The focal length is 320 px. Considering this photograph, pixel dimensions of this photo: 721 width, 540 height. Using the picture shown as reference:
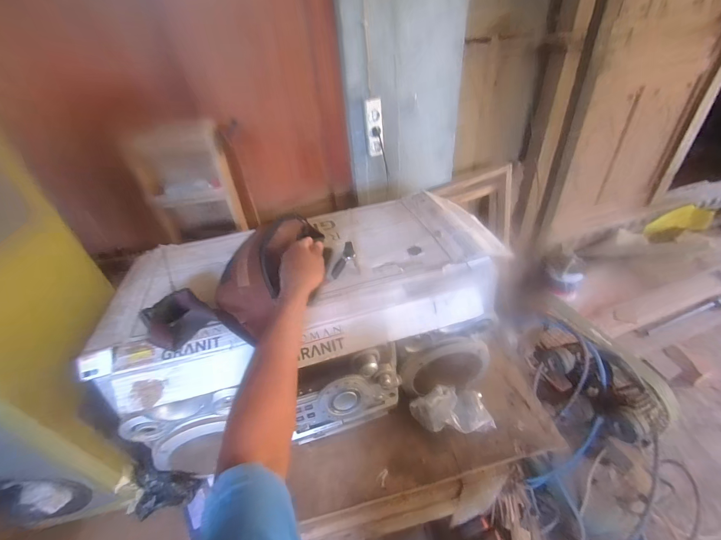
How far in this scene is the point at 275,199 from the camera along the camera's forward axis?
1240 millimetres

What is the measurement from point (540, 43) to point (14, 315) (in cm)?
193.1

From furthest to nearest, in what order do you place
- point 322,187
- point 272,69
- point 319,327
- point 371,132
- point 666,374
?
point 666,374 > point 322,187 > point 371,132 > point 272,69 > point 319,327

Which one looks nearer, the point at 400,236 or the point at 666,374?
the point at 400,236

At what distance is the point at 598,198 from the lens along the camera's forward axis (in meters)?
1.90

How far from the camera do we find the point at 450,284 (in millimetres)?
587

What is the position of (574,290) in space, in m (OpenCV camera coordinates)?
(1.149, 0.111, 1.744)

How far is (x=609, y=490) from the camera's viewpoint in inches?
40.29

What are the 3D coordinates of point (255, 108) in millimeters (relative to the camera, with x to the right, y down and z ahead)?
(-347, -534, 1071)

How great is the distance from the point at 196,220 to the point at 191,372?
0.68 meters

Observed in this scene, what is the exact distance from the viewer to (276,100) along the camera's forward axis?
1.07 meters

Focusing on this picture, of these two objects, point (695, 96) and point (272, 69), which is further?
point (695, 96)

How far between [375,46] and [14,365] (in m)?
1.15

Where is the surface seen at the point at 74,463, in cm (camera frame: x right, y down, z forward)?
(-46.5, 31.6, 52.8)

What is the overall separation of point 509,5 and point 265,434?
191.0cm

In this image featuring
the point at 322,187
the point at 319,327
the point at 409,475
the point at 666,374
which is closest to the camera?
the point at 319,327

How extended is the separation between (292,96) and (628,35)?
4.714ft

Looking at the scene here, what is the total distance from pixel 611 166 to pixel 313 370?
2.06 metres

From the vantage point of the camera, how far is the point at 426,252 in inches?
25.55

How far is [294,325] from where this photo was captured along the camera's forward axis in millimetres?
440

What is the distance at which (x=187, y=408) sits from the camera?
1.718 feet

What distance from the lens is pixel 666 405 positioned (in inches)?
41.38
